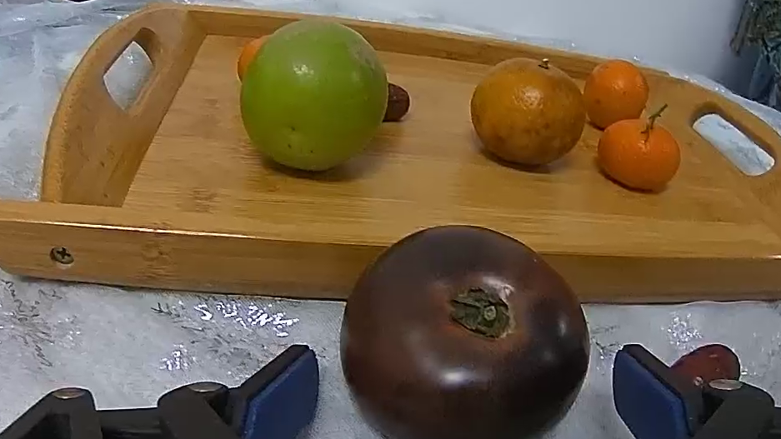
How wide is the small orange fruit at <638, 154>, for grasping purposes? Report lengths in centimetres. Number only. 4.0
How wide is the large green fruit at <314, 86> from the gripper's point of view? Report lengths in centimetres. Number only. 5.4
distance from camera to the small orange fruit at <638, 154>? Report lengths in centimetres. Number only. 28.8
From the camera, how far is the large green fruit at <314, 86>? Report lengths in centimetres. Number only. 21.7
